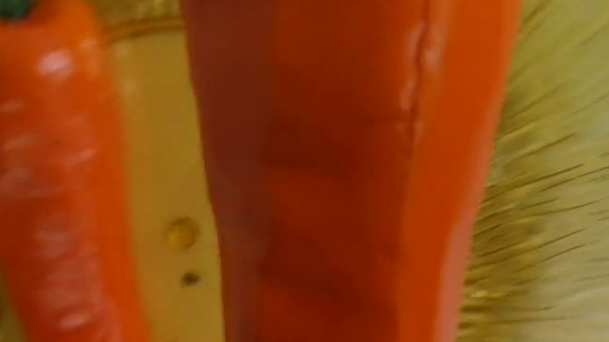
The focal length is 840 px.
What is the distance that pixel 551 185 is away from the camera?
0.740 ft

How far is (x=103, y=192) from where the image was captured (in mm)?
210

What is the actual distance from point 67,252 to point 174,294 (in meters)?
0.034

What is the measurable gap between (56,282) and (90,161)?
0.031 meters

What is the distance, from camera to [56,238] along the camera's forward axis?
205 millimetres

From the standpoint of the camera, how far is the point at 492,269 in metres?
0.228

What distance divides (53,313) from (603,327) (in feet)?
0.484

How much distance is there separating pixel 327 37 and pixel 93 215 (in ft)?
0.474

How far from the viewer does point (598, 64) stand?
0.221 metres

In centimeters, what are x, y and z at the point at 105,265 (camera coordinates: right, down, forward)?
(-5.0, 2.4, 21.2)

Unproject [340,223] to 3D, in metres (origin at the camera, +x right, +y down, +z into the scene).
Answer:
(0.004, 0.005, 0.084)

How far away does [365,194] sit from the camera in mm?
82

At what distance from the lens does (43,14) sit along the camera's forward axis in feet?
0.654

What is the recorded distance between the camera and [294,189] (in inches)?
3.27

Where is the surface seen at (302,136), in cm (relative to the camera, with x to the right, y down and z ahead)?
(0.0, -0.3, 8.0)

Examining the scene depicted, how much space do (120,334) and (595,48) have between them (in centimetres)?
14.3

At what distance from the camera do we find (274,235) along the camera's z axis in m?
0.086
